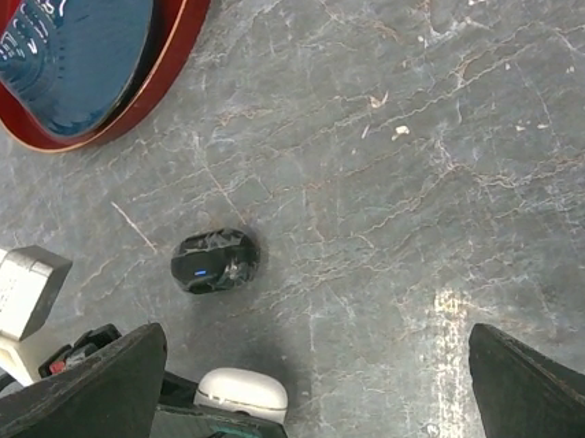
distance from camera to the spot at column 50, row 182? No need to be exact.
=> 20 inches or so.
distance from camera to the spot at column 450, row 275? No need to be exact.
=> 11 inches or so.
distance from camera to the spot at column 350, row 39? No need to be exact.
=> 13 inches or so.
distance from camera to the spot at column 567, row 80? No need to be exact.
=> 10 inches or so.
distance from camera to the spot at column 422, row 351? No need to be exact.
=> 11 inches or so.
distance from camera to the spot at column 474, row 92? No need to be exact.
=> 11 inches or so.
